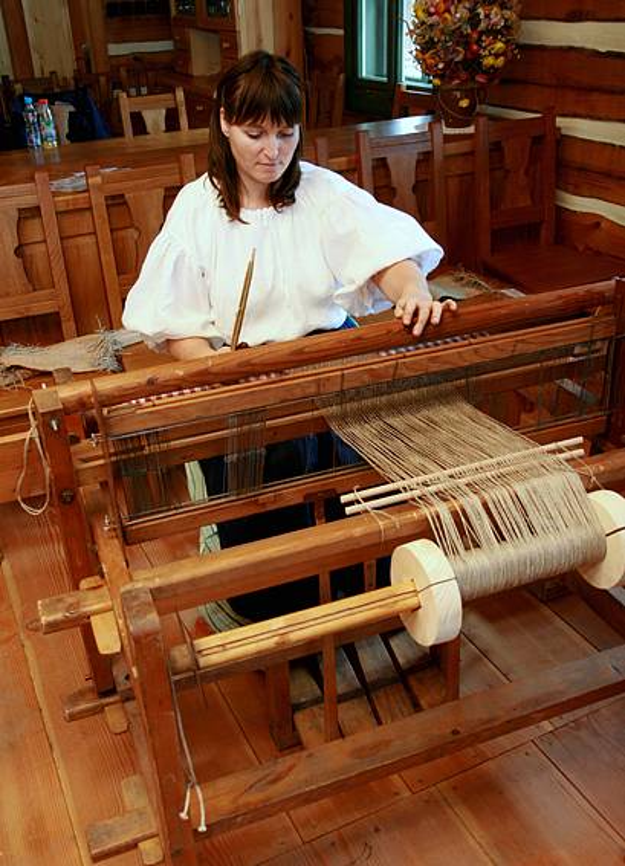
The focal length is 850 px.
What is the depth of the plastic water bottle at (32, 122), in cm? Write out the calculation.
Endpoints: (27, 95), (35, 149)
True span ~ 21.8 cm
Apparent span = sqrt((35 - 27)**2 + (149 - 95)**2) = 55 px
Distance = focal length * true span / apparent span = 850 * 21.8 / 55 = 336.9 cm
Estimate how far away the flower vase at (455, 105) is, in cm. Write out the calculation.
Endpoints: (457, 84), (457, 133)
True span ~ 18.1 cm
Apparent span = 133 - 84 = 49 px
Distance = focal length * true span / apparent span = 850 * 18.1 / 49 = 314.0 cm
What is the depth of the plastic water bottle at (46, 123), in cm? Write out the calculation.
Endpoints: (43, 98), (51, 147)
True span ~ 20.0 cm
Apparent span = sqrt((51 - 43)**2 + (147 - 98)**2) = 50 px
Distance = focal length * true span / apparent span = 850 * 20.0 / 50 = 340.0 cm
